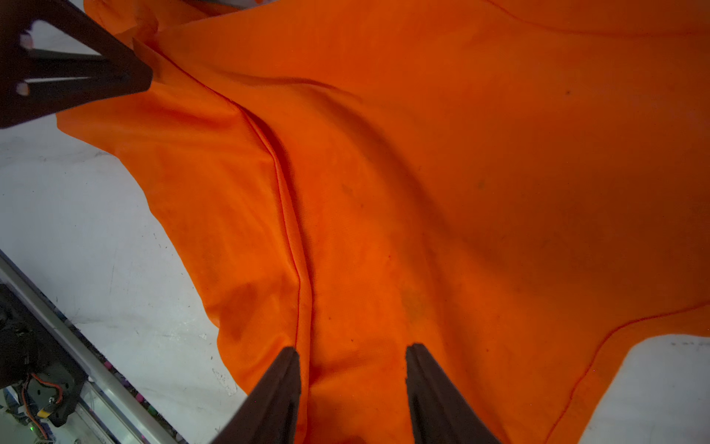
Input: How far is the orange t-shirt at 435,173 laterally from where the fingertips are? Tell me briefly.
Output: Just about 5.7 cm to the right.
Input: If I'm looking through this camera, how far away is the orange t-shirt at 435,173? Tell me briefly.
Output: Looks like 17.4 cm.
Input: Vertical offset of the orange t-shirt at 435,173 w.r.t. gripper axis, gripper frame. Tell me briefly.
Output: The orange t-shirt at 435,173 is 3.6 cm up.
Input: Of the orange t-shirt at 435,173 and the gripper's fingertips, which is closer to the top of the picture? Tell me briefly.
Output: The orange t-shirt at 435,173 is closer to the top edge than the gripper's fingertips.
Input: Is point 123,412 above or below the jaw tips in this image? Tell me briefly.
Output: Point 123,412 appears below the jaw tips in the image.
